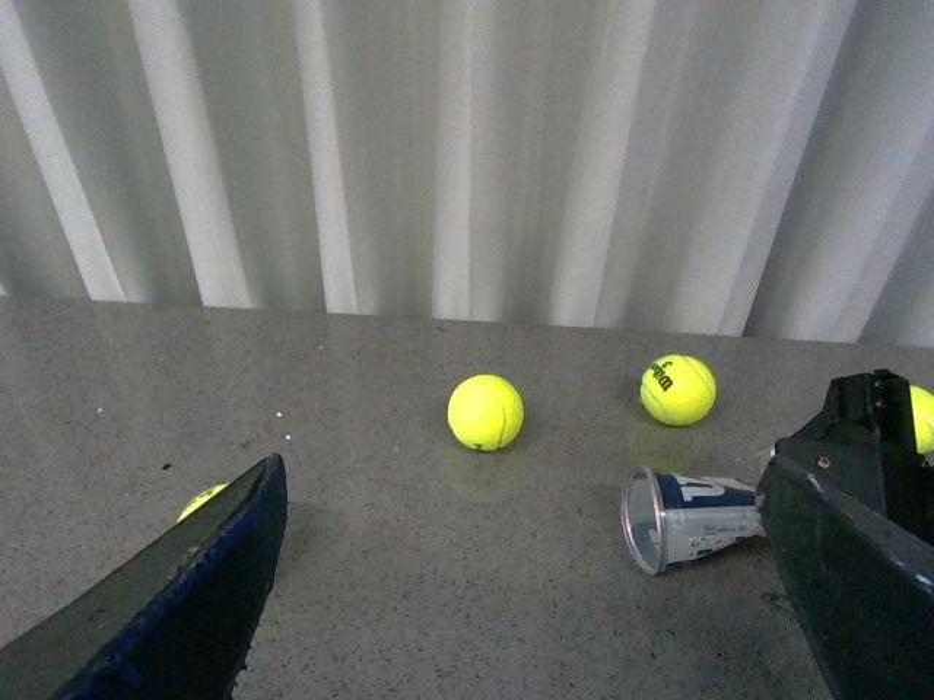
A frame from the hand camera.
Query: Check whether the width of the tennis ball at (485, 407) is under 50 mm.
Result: no
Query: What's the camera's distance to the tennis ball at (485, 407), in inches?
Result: 19.6
